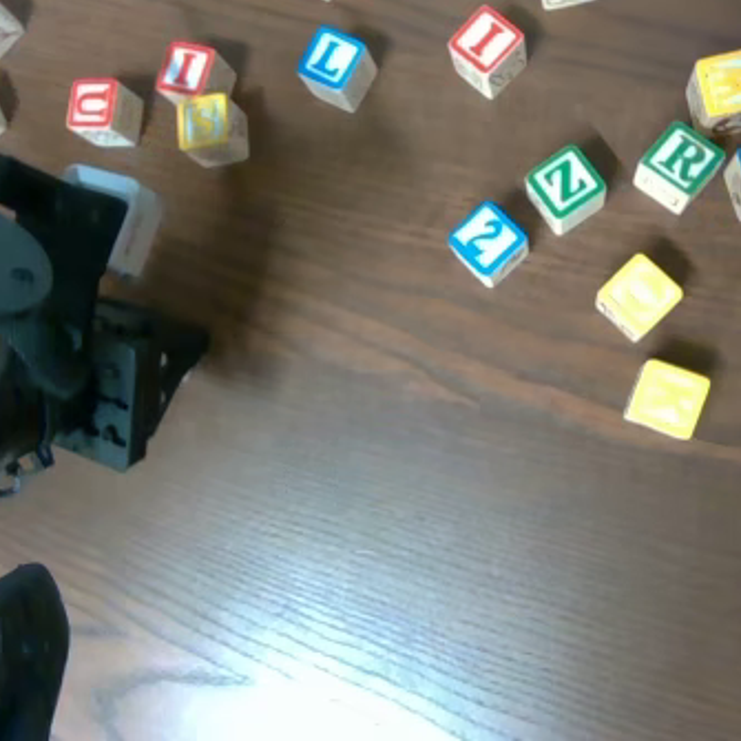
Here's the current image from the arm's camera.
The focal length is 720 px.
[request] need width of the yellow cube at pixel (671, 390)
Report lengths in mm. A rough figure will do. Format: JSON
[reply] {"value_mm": 31}
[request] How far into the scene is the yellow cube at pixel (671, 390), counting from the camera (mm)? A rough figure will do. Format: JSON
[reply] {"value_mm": 337}
